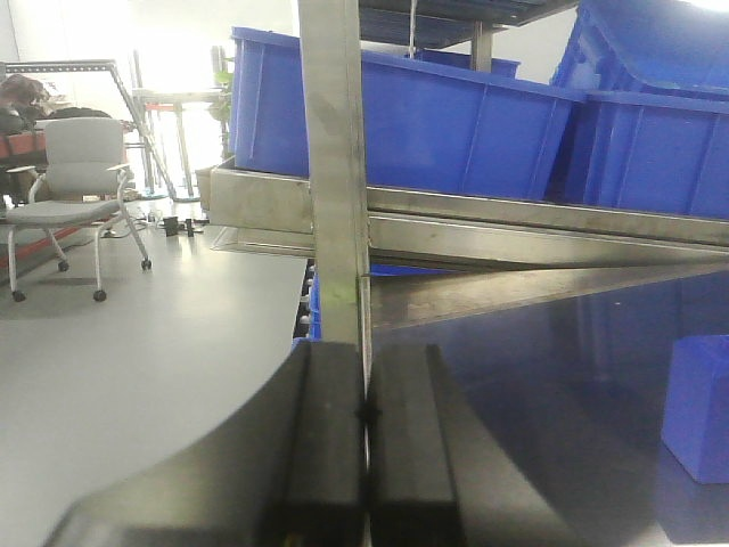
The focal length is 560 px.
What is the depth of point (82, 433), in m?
1.485
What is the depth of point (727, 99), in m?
0.707
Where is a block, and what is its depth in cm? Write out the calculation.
Location: (697, 406)
Endpoints: (694, 336), (694, 481)
Apparent span = 481 − 336 = 145 px
Physical span ≈ 8.2 cm
Depth = focal length × physical span ÷ apparent span = 560 × 8.2 ÷ 145 = 31.7 cm
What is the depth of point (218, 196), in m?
0.676
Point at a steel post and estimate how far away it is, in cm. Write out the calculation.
Location: (336, 170)
Endpoints: (310, 195), (365, 191)
Apparent span = √((365 − 310)² + (195 − 191)²) = 55 px
Physical span ≈ 6.3 cm
Depth = focal length × physical span ÷ apparent span = 560 × 6.3 ÷ 55 = 64.1 cm
